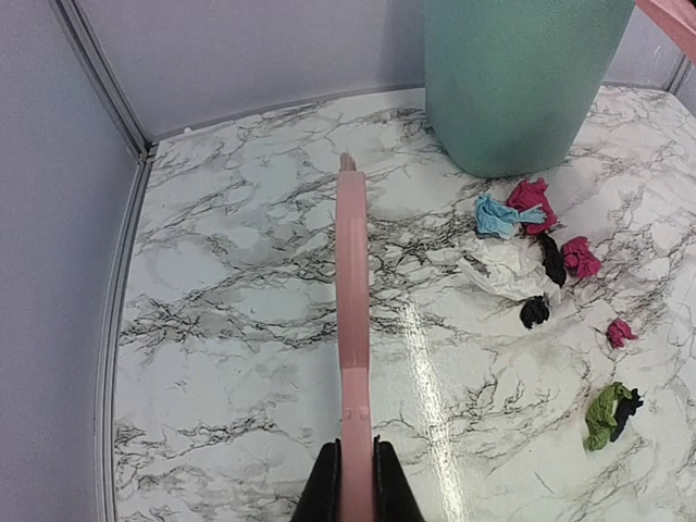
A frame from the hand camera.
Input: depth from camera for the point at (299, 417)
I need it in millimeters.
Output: 312mm or so.
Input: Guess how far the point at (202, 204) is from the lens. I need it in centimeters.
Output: 45.5cm.
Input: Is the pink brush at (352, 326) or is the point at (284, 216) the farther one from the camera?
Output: It's the point at (284, 216).
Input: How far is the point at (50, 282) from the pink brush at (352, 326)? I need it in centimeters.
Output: approx 42.3cm
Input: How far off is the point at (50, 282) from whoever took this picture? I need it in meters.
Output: 0.330m from the camera.
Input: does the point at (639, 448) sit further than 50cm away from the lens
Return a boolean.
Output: False
